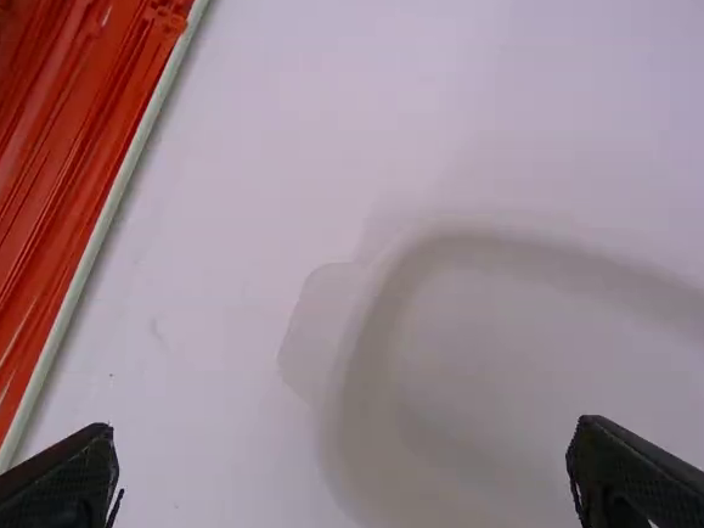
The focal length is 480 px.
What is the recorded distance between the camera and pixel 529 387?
22.5 cm

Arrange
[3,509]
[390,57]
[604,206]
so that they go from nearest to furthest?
[3,509] → [604,206] → [390,57]

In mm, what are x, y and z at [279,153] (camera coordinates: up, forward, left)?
(60, 262, 40)

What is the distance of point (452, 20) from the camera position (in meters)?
0.264

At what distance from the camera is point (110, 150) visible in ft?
0.880

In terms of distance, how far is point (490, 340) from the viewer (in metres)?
0.231

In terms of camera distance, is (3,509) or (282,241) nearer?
(3,509)

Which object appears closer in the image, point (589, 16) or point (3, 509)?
point (3, 509)

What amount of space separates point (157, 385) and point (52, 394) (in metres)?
0.062

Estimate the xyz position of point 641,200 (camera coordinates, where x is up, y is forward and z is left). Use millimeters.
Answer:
(31, 235, -142)

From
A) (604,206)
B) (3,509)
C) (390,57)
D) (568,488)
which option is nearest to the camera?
(3,509)

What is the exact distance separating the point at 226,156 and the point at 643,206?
217mm

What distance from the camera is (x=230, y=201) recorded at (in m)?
0.261

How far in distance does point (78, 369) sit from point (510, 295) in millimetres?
232

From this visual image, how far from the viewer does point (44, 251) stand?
0.263m

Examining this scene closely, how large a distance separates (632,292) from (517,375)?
2.64 inches

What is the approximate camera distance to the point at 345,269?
24.6 cm

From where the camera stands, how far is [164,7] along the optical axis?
0.908 ft

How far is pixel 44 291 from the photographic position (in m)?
0.259

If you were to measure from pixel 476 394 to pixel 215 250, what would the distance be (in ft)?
0.502

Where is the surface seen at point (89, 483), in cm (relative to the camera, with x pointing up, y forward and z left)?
(-3.9, 8.3, 4.7)

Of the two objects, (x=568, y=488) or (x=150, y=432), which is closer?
(x=568, y=488)
